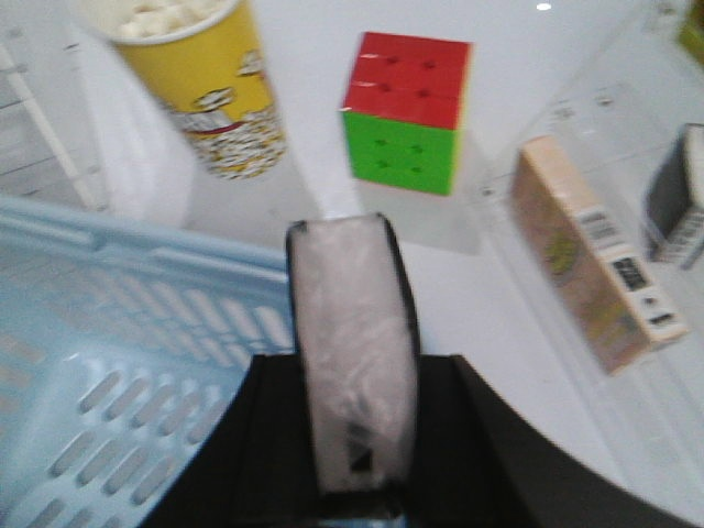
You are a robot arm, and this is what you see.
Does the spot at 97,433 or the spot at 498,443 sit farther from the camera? spot at 97,433
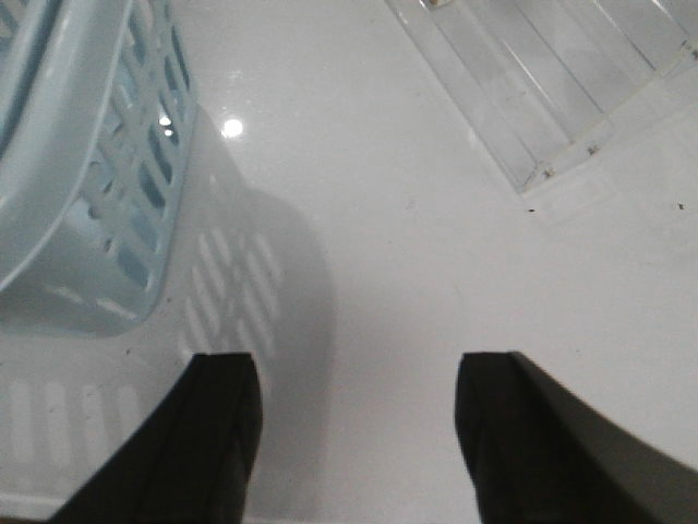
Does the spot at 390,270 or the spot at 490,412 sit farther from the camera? spot at 390,270
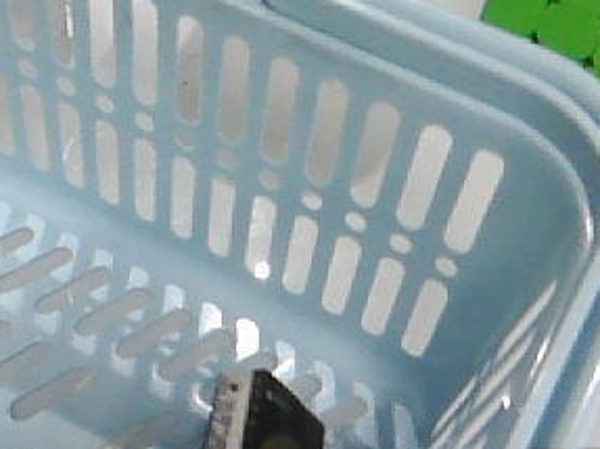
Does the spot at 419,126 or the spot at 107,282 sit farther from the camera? spot at 107,282
